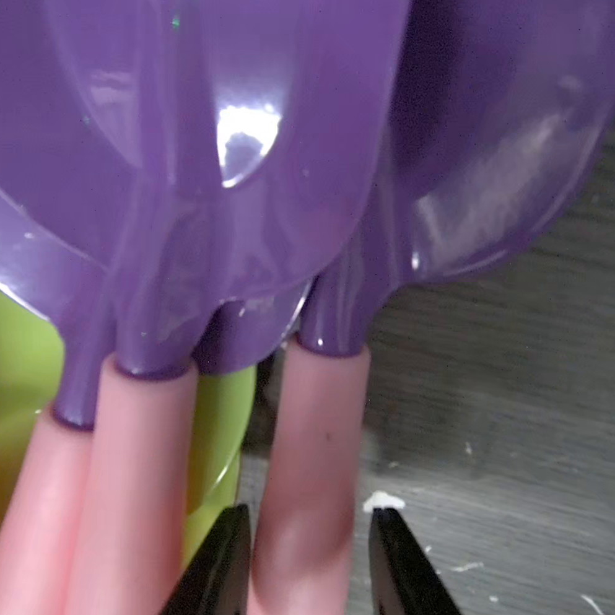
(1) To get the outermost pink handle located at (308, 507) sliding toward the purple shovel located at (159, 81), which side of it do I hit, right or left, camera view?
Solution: Right
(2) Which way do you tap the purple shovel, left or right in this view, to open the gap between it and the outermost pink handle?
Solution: Left
